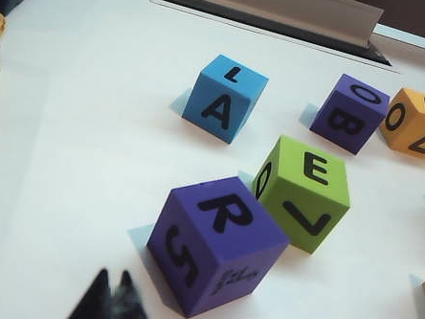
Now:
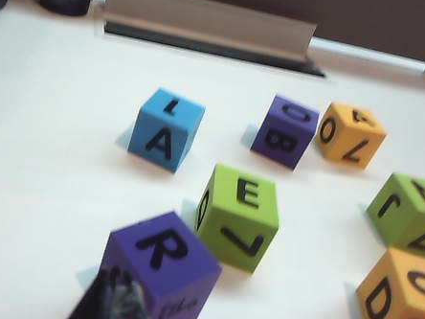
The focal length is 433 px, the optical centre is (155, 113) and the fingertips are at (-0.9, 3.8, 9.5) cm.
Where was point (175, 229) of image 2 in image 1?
[239, 195]
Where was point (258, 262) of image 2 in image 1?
[320, 244]
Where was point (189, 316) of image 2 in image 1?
[246, 288]
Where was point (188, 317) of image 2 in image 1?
[245, 289]
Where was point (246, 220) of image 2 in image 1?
[314, 195]
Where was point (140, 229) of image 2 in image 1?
[202, 190]
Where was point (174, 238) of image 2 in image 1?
[238, 203]
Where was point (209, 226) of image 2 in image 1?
[271, 198]
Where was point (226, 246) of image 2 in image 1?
[288, 221]
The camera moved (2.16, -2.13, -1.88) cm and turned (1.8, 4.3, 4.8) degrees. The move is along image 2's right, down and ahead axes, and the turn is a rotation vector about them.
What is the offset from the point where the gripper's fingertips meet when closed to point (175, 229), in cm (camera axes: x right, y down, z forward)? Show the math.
Same point in image 1: (239, 195)
Lens distortion: small
Corrected for the turn = (239, 195) rotated by (-1.8, -4.3, -4.8) degrees = (213, 202)
Parallax in x = 213 - 175 = 38 px
Pixels from centre = 213 - 155 = 58 px
Depth = (focal length × move right - pixels from centre × move ahead) / parallax = (433 × 2.16 - 58 × (-1.88)) / 38 = (935.28 - (-109.04)) / 38 = 1044.32 / 38 = 27.5 cm
Right of the camera = (x - centre x) × depth / focal length = (175 - 155) × 27.5 / 433 = 1.3 cm
Down from the camera = (y - centre y) × depth / focal length = (229 - 113) × 27.5 / 433 = 7.4 cm
Offset = (right, down, depth) - fingertips = (1.3, 7.4, 27.5) - (-0.9, 3.8, 9.5) = (2.2, 3.6, 18.0) cm
Would closing now pinch that exact spot? no
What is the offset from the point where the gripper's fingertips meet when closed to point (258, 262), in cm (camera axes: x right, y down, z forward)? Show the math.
Same point in image 1: (320, 244)
Lens distortion: small
Corrected for the turn = (320, 244) rotated by (-1.8, -4.3, -4.8) degrees = (296, 243)
Parallax in x = 296 - 258 = 38 px
Pixels from centre = 296 - 155 = 141 px
Depth = (focal length × move right - pixels from centre × move ahead) / parallax = (433 × 2.16 - 141 × (-1.88)) / 38 = (935.28 - (-265.08)) / 38 = 1200.36 / 38 = 31.6 cm
Right of the camera = (x - centre x) × depth / focal length = (258 - 155) × 31.6 / 433 = 7.5 cm
Down from the camera = (y - centre y) × depth / focal length = (262 - 113) × 31.6 / 433 = 10.9 cm
Offset = (right, down, depth) - fingertips = (7.5, 10.9, 31.6) - (-0.9, 3.8, 9.5) = (8.4, 7.1, 22.1) cm
Would closing now pinch that exact spot? no
